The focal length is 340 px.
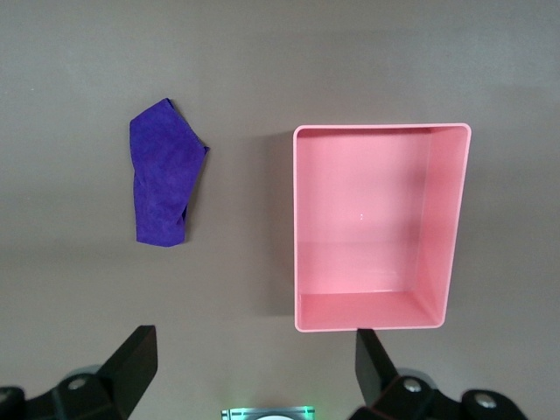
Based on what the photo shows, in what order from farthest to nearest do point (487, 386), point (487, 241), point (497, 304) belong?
point (487, 386), point (497, 304), point (487, 241)

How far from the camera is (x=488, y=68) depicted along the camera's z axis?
0.523m

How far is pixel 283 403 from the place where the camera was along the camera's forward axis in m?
0.707

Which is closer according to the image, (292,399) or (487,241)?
(487,241)

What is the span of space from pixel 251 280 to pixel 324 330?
6.35 inches

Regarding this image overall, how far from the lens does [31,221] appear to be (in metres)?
0.583

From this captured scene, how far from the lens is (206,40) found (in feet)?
1.659

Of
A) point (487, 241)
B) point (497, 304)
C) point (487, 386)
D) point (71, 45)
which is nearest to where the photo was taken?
point (71, 45)

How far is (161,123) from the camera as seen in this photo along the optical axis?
53.2cm

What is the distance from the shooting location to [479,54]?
51.7 centimetres

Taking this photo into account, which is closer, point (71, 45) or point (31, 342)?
point (71, 45)

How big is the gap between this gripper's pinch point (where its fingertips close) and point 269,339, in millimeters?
530

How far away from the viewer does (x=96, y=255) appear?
1.981 ft

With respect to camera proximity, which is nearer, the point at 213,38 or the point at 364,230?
the point at 213,38

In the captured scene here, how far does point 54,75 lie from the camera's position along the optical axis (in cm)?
51.6

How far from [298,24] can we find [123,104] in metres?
0.298

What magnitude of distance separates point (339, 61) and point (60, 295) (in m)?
0.641

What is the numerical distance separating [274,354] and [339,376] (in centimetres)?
14.5

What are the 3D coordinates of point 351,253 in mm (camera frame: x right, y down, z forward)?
(123, 75, 606)

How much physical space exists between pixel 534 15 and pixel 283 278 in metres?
0.572

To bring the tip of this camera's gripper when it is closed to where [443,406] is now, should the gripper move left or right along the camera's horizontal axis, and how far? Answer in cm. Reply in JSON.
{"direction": "right", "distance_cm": 5.9}

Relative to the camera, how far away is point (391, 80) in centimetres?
52.6

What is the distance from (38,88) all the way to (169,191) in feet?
0.836

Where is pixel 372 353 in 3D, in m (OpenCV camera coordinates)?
(0.033, 0.052, 0.123)

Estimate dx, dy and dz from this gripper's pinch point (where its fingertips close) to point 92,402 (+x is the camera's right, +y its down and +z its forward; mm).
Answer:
(-44, -5, -67)

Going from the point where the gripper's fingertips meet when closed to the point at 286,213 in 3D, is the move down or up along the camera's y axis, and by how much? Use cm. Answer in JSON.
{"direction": "up", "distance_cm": 5.7}

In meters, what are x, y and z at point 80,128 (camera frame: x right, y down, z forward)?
(-0.323, -0.134, 0.540)
